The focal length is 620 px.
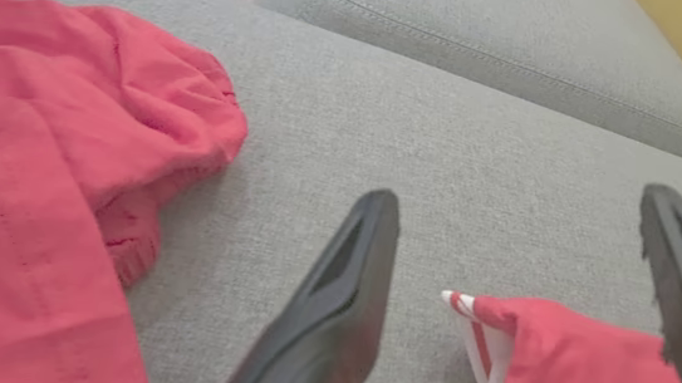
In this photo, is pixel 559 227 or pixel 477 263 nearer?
pixel 477 263

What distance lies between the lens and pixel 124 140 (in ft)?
0.691

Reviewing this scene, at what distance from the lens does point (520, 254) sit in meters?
0.283

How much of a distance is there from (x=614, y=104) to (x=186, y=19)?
0.435m

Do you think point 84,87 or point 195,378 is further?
point 84,87

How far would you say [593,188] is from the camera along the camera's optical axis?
0.349 m

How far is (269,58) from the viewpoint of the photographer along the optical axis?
0.367 meters

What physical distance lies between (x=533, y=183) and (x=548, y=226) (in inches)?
1.42

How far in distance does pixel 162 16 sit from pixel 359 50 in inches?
4.76

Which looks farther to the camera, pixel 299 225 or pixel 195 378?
pixel 299 225

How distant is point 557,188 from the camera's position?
337 mm

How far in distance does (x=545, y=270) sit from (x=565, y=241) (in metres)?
0.030

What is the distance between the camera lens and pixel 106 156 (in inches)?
8.07

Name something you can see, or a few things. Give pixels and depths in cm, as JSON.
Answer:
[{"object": "garment", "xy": [577, 379], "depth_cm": 18.8}]

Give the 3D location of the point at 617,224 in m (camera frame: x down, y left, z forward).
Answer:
(0.020, -0.154, 0.325)

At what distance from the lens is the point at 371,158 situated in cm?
31.1

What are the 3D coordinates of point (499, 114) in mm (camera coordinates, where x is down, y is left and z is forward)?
(-52, -105, 405)

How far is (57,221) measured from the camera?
18.4cm
